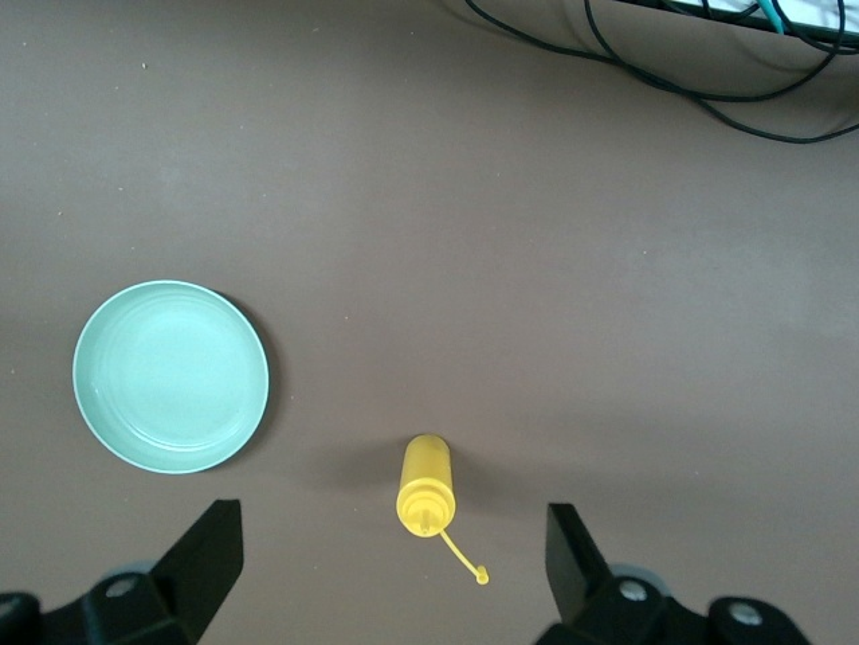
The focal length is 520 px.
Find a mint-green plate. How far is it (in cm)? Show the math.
Location: (171, 368)
Opposite edges: (73, 377), (267, 377)
Size in pixels = 267 − 73 = 194 px
Real size ≈ 19.7 cm
Distance = focal length × real size ÷ size in pixels = 520 × 19.7 ÷ 194 = 52.8 cm
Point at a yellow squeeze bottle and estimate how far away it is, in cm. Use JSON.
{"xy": [424, 500], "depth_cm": 41.1}
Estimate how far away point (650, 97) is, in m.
0.525
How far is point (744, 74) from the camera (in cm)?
52.3
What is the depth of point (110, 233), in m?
0.535
